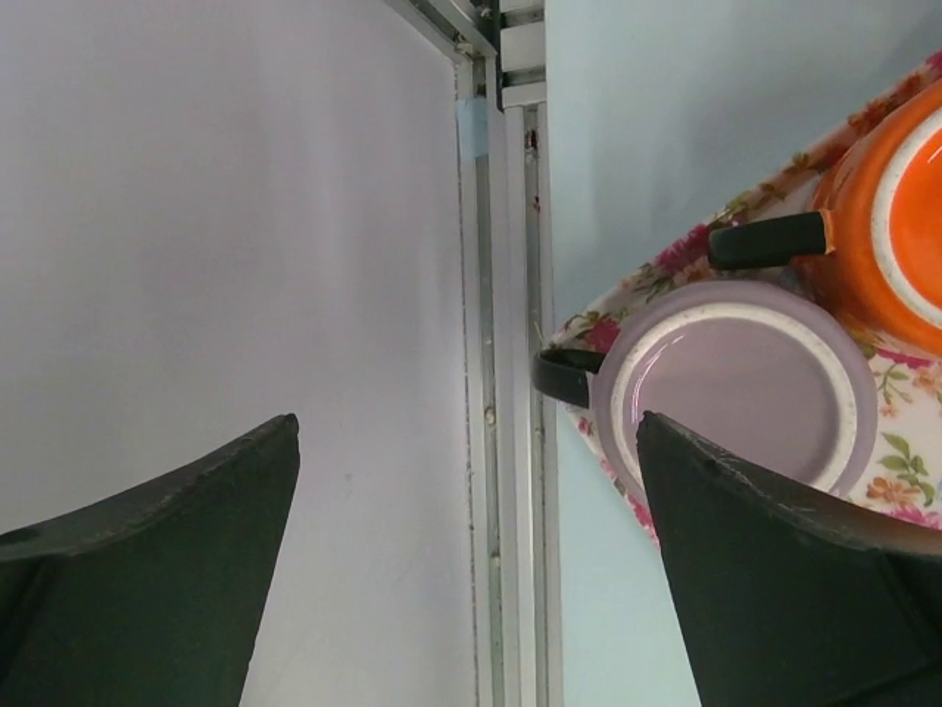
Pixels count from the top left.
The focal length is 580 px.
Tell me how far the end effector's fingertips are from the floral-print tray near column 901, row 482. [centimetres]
19.7cm.
